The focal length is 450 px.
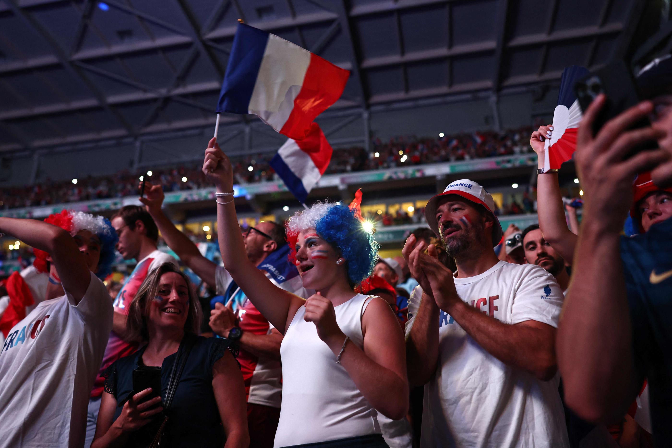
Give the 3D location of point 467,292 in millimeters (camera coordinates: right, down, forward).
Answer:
(561, 290, 1914)

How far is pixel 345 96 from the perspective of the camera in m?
20.1

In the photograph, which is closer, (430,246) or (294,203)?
(430,246)

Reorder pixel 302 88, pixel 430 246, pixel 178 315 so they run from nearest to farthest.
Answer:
pixel 430 246
pixel 178 315
pixel 302 88

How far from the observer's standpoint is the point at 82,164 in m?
22.8

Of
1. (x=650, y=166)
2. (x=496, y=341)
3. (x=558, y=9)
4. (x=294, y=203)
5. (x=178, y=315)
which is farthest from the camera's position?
(x=294, y=203)

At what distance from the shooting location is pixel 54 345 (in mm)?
2152

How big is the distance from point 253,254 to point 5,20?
2051 centimetres

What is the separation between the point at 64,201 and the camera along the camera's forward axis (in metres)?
20.1

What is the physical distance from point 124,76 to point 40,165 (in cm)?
771

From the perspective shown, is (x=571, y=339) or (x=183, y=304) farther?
(x=183, y=304)

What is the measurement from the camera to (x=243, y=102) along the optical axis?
9.07ft

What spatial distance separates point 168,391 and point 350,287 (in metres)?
0.95

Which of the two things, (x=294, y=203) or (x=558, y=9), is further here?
(x=294, y=203)

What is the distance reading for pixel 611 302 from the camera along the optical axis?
2.63 ft

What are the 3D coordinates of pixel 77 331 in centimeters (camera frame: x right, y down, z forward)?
(-126, 52, 220)

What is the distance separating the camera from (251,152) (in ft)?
69.0

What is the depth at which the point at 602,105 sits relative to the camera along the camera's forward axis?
749mm

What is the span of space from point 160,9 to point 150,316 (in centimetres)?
1788

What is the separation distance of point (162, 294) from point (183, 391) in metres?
0.57

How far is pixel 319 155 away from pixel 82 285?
6.95 feet

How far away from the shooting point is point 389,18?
16.8 m

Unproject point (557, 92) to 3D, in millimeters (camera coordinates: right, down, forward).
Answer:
(9702, -5759, 19703)
